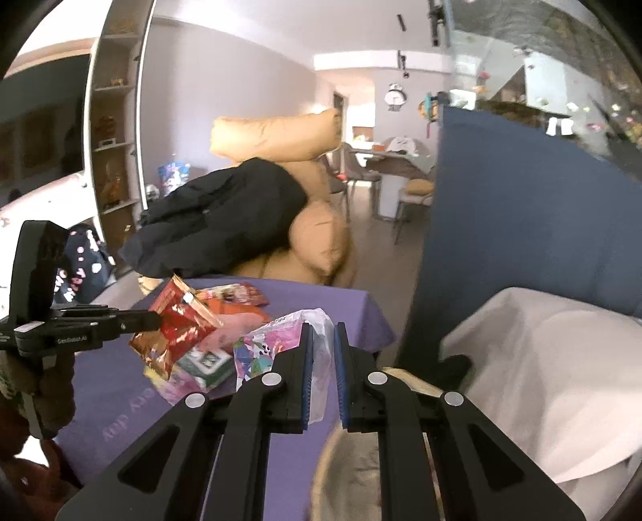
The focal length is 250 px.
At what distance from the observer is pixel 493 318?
13.84 inches

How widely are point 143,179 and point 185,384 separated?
1.864 m

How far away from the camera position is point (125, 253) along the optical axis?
0.603 meters

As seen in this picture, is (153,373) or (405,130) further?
(405,130)

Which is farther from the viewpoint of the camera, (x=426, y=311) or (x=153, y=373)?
(x=426, y=311)

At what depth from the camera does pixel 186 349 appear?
0.623 ft

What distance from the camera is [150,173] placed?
5.545 feet

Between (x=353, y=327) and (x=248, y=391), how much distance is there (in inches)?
14.76

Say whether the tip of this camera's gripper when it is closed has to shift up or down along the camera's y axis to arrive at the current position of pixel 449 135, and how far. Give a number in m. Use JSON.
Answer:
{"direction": "up", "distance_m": 0.236}

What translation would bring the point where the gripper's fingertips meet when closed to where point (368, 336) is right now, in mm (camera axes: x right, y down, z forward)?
(96, 102, 361)

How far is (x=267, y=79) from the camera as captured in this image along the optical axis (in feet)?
8.514

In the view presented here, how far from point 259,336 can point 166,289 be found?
5.36 inches

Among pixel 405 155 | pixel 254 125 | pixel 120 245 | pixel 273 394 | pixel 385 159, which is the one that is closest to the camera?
pixel 273 394

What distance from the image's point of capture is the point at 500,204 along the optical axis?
0.995 feet

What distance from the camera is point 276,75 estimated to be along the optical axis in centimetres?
271.4

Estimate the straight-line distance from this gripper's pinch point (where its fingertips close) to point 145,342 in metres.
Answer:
0.177

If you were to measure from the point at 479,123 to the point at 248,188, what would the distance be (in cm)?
74.2

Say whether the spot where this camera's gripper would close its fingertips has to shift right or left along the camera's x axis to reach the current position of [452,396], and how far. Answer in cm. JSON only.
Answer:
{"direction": "right", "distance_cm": 4.1}

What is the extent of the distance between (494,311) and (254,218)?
0.675m

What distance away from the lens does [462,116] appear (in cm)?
27.1

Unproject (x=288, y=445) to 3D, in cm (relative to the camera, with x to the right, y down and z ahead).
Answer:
(-3.9, 20.6, 23.4)

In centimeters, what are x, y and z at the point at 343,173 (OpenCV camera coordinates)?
(30.7, -132.2, 324.1)

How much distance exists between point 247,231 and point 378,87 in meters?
4.152

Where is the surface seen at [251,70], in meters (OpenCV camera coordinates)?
(-0.884, -2.513, 2.292)

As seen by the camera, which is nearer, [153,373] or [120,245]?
[153,373]

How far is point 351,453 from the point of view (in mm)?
239

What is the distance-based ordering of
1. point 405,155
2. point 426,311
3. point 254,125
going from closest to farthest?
point 426,311 < point 254,125 < point 405,155
